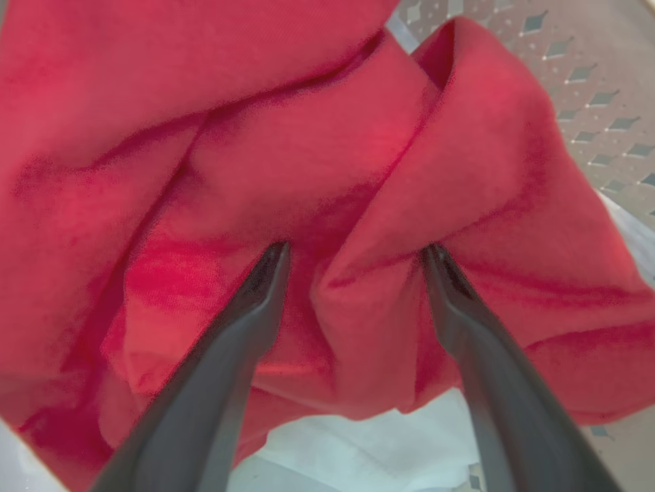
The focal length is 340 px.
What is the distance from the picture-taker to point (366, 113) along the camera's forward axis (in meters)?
0.083

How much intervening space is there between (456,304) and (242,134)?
0.220 ft

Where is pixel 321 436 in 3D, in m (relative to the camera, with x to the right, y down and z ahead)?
(-0.002, 0.087, 0.153)

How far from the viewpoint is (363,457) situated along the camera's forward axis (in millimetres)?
156

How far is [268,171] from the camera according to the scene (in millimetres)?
85

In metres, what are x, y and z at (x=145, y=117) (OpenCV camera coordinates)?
(-0.040, -0.029, 0.075)

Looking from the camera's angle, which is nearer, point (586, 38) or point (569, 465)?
point (569, 465)

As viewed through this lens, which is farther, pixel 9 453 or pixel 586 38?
pixel 9 453

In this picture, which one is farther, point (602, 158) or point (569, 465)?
point (602, 158)

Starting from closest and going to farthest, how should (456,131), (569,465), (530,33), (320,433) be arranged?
(569,465), (456,131), (530,33), (320,433)

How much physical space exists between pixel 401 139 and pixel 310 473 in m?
0.151

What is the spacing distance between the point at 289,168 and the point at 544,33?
10.2 cm

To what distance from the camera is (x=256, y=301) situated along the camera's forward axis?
0.081 metres

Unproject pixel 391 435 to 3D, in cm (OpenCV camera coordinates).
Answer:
(3.0, 8.7, 15.3)

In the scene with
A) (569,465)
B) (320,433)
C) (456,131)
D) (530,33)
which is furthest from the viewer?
(320,433)

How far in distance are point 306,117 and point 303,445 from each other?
0.462ft

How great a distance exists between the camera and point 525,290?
104 millimetres

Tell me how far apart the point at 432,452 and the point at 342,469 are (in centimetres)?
4.2

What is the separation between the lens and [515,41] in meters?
0.114

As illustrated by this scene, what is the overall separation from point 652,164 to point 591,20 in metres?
0.058

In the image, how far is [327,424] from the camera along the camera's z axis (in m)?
0.151

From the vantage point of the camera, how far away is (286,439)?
0.151 metres

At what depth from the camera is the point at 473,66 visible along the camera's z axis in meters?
0.083
